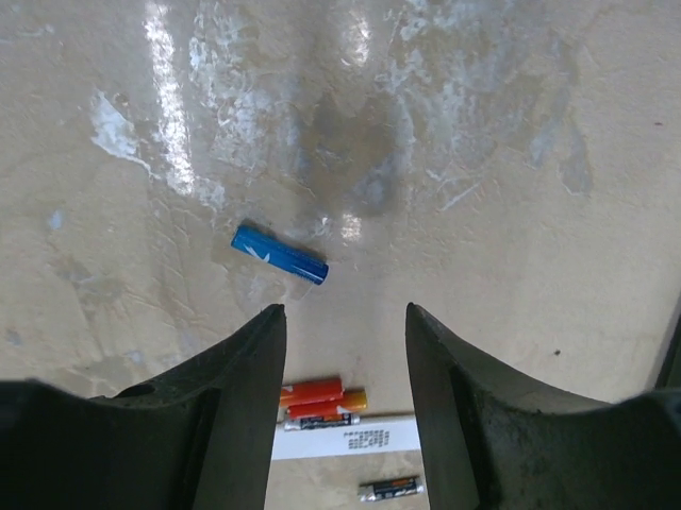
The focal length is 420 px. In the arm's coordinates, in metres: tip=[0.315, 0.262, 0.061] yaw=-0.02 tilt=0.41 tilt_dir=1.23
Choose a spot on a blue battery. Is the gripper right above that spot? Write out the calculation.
Blue battery: at (249, 241)
Going straight down, the gripper lands at: (332, 254)
Error right in the image ≈ -0.035 m
Error up in the image ≈ 0.010 m
Image right, in the arm's axes = (cos(yaw), sin(yaw)) = (cos(-0.02), sin(-0.02)) = (1.000, -0.020)
Image up, in the arm's axes = (-sin(yaw), cos(yaw)) = (0.020, 1.000)
Move = error right × image right + error up × image up = -0.035 × (1.000, -0.020) + 0.010 × (0.020, 1.000) = (-0.035, 0.011) m
New position = tip + move = (0.315, 0.262) + (-0.035, 0.011) = (0.280, 0.273) m
Distance to move = √((-0.035)² + 0.011²) = 0.037 m
Lined up (within 0.02 m)? 0.037 ≥ 0.02, so no
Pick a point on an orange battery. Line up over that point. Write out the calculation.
Orange battery: at (353, 403)
Going straight down, the gripper lands at: (332, 254)
Error right in the image ≈ 0.010 m
Error up in the image ≈ -0.089 m
Image right, in the arm's axes = (cos(yaw), sin(yaw)) = (cos(-0.02), sin(-0.02)) = (1.000, -0.020)
Image up, in the arm's axes = (-sin(yaw), cos(yaw)) = (0.020, 1.000)
Move = error right × image right + error up × image up = 0.010 × (1.000, -0.020) + (-0.089) × (0.020, 1.000) = (0.008, -0.089) m
New position = tip + move = (0.315, 0.262) + (0.008, -0.089) = (0.323, 0.173) m
Distance to move = √(0.008² + (-0.089)²) = 0.089 m
Lined up before the move (within 0.02 m)? 0.089 ≥ 0.02, so no
